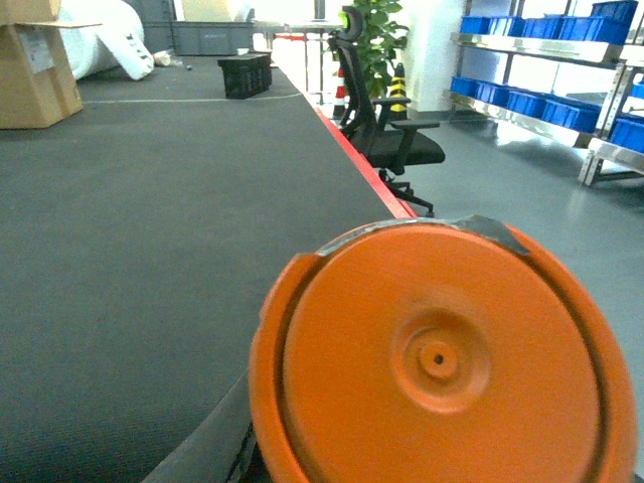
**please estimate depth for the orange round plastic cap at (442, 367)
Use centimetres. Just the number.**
7.1

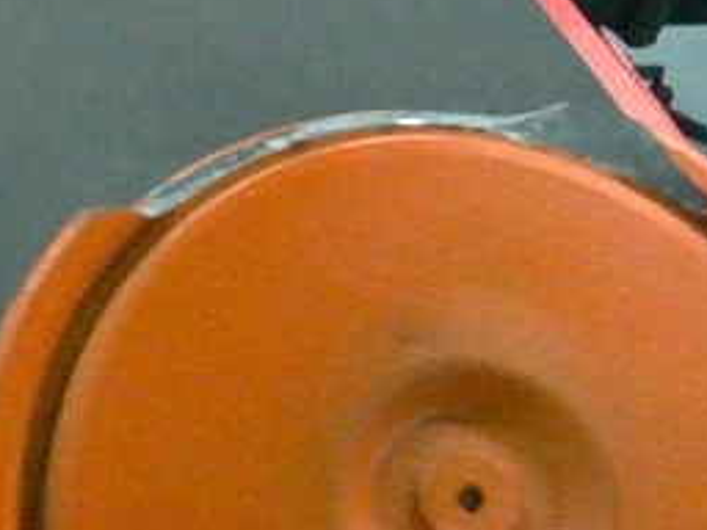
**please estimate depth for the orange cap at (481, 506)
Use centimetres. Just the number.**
7.3

